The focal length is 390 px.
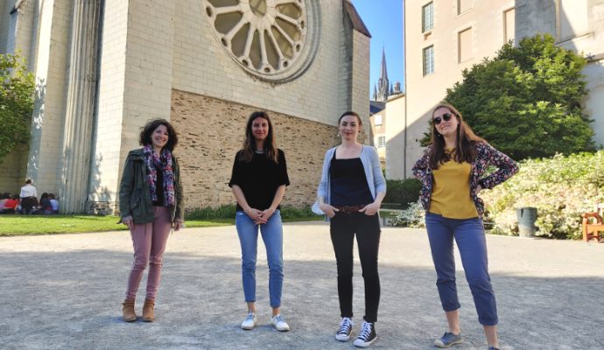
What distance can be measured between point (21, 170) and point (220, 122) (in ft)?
34.3

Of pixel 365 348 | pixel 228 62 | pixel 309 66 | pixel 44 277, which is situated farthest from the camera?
pixel 309 66

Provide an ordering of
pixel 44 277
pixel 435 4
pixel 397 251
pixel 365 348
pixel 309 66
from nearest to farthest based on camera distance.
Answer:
pixel 365 348, pixel 44 277, pixel 397 251, pixel 309 66, pixel 435 4

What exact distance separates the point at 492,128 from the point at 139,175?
18.3 meters

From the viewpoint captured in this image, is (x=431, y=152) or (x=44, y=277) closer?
(x=431, y=152)

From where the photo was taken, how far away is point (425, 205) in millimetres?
2699

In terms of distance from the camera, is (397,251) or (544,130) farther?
(544,130)

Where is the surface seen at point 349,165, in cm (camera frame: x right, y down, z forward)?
(35, -7, 282)

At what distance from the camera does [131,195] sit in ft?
10.0

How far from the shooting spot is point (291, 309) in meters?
3.33

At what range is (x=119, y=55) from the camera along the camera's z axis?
13.0 metres

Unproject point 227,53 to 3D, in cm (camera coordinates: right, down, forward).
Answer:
(-310, -502, 1608)

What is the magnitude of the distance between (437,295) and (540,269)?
2.39 m

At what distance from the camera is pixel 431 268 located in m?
5.45

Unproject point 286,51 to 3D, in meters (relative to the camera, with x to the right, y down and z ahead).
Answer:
(-0.77, -6.26, 19.61)

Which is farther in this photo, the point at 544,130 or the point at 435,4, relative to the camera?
the point at 435,4

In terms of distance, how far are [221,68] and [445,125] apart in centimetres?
1435

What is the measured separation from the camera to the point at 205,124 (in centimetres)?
1502

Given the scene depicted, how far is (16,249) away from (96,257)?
1.71 m

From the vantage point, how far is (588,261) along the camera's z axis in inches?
239

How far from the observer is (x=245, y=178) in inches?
120

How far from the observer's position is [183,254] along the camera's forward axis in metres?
6.31

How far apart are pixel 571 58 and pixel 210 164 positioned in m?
17.6
